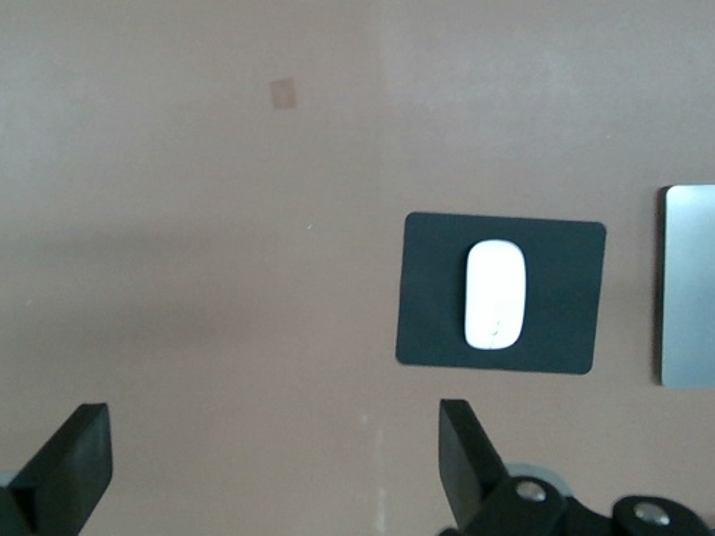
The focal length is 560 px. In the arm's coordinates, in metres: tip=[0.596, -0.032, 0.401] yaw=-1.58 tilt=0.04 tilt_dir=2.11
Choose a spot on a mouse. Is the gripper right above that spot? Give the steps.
Mouse: at (496, 295)
Where the gripper would land: (315, 219)
Gap right in the image ≈ 0.181 m
Gap up in the image ≈ -0.076 m
Image right, in the arm's axes = (cos(yaw), sin(yaw)) = (cos(-1.58), sin(-1.58)) = (-0.009, -1.000)
Image up, in the arm's axes = (-sin(yaw), cos(yaw)) = (1.000, -0.009)
Move = gap right × image right + gap up × image up = 0.181 × (-0.009, -1.000) + (-0.076) × (1.000, -0.009) = (-0.078, -0.180) m
Target = tip + move = (0.596, -0.032) + (-0.078, -0.180) = (0.518, -0.212) m
Length of the move = √((-0.078)² + (-0.180)²) = 0.196 m
Lined up (within 0.02 m)? 0.196 ≥ 0.02, so no
